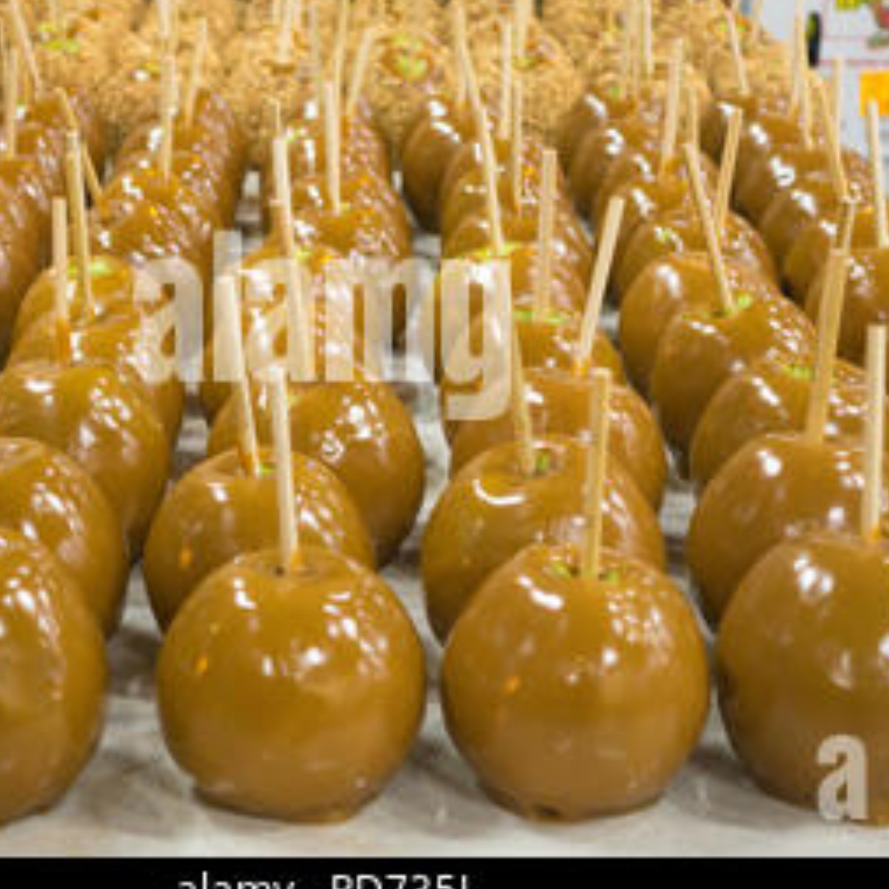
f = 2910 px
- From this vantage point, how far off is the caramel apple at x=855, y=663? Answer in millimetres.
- 855 mm.
